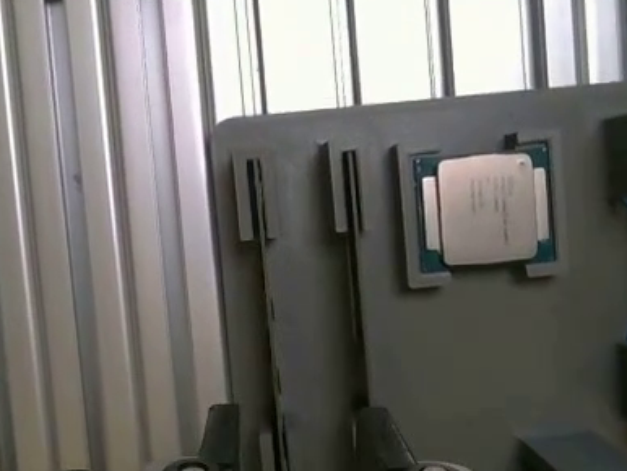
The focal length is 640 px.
| depth at pixel (535, 288) | 28 cm |
| pixel (501, 332) depth value | 27 cm |
| distance pixel (501, 332) to pixel (462, 85) | 10 cm |
| pixel (462, 85) range from camera | 28 cm |
| depth at pixel (246, 211) | 24 cm |
| distance camera to pixel (530, 254) | 26 cm |
| estimated 3D distance, pixel (122, 460) to pixel (530, 254) | 19 cm |
